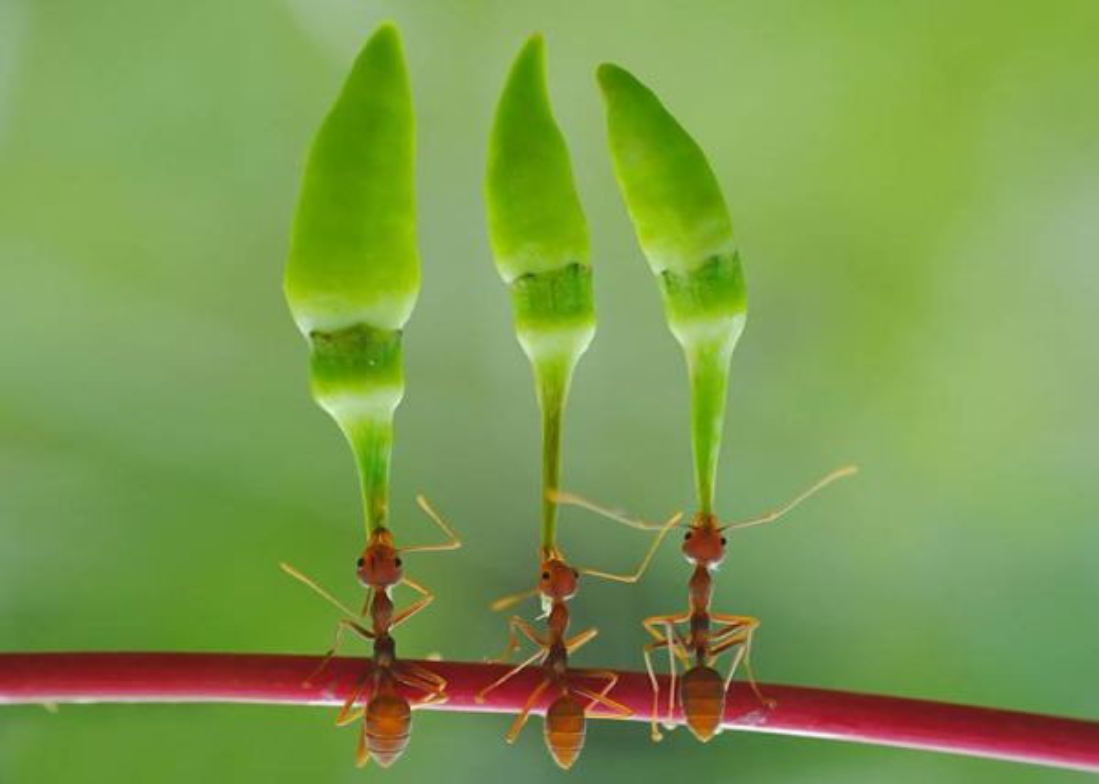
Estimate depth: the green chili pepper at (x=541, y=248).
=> The camera is 0.073 m from the green chili pepper at (x=541, y=248).
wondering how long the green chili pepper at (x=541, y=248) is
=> 0.019 m end to end.
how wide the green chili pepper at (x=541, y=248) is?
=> Something like 0.003 m.
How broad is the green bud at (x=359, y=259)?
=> Something like 0.005 m.
